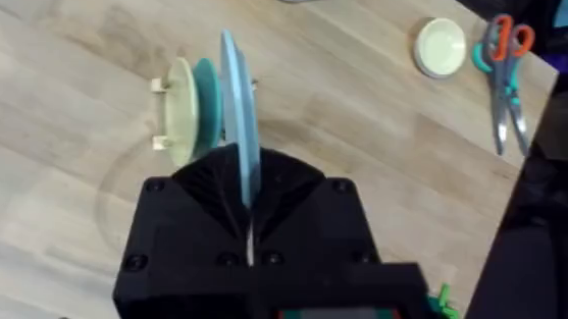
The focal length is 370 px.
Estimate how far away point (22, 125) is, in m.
0.413
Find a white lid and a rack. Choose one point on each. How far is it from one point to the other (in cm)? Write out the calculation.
White lid: at (441, 46), depth ≈ 53.2 cm
Rack: at (160, 87), depth ≈ 43.4 cm
Offset in the image plane ≈ 38.4 cm
Depth offset = 53.2 − 43.4 = 9.8 cm
Distance = √(offset in the image plane² + depth offset²) = √(38.4² + 9.8²) = 39.6 cm
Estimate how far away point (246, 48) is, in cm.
47.7
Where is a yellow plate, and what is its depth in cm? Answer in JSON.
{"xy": [183, 114], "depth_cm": 38.6}
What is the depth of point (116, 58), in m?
0.437
